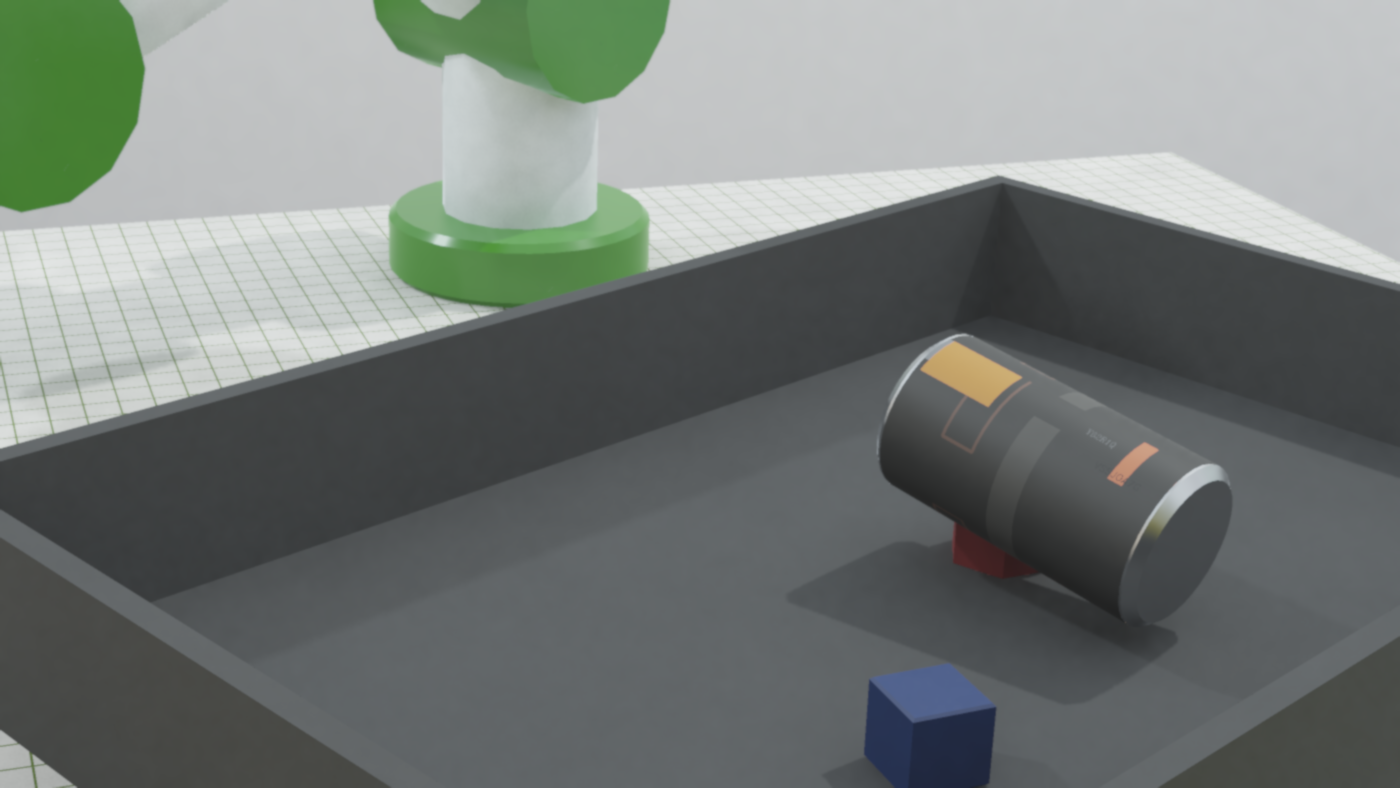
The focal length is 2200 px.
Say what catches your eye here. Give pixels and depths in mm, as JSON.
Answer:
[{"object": "can", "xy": [1055, 479], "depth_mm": 791}]

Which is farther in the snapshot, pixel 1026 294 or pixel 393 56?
pixel 393 56

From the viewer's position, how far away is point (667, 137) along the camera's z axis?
3.640 metres

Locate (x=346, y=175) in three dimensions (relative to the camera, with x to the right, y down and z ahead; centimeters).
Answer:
(-57.0, -35.2, 355.4)

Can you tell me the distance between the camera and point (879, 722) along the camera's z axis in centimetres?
71.7

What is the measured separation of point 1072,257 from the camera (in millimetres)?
1108

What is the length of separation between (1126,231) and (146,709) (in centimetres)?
59.3

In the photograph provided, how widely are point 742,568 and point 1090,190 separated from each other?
0.616 meters

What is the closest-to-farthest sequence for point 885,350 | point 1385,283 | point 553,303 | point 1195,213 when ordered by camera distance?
point 553,303 < point 1385,283 < point 885,350 < point 1195,213

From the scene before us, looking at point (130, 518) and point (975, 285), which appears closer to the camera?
point (130, 518)

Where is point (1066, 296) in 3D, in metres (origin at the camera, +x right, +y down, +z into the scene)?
(0.186, -0.049, 1.117)

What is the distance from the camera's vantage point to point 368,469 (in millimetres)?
875

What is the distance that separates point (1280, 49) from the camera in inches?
149.92

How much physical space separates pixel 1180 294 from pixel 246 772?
595 millimetres

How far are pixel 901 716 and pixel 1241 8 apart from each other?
327.2 centimetres

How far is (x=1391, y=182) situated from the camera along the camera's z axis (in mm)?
3947

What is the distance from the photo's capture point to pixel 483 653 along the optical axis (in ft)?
2.588

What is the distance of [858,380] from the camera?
41.67 inches
